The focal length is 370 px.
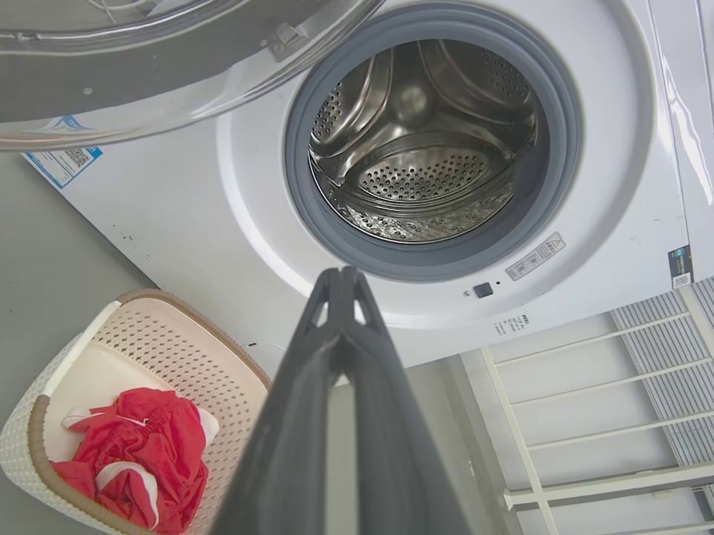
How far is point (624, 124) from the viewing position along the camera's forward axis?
0.39 m

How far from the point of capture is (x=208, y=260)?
554mm

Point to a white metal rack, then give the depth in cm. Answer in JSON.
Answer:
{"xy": [618, 416], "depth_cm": 168.1}

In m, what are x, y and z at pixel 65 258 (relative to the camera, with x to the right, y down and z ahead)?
(-0.427, -0.013, 0.516)

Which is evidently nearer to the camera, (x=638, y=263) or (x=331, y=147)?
(x=638, y=263)

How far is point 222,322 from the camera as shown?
0.63m

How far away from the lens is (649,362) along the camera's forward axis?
162.2 centimetres

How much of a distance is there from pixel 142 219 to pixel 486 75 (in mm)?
644

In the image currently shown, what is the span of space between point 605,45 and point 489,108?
1.287 ft

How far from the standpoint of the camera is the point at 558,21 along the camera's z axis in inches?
13.68

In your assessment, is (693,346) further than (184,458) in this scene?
Yes

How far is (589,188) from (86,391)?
692 mm

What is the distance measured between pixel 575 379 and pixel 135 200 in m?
1.99

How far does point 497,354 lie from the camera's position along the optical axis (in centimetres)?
198.7

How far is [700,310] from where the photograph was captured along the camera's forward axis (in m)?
1.53

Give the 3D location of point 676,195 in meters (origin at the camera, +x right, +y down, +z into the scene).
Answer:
(0.370, -0.083, 0.421)

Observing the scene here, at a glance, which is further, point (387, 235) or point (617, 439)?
point (617, 439)

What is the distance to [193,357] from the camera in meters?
0.55
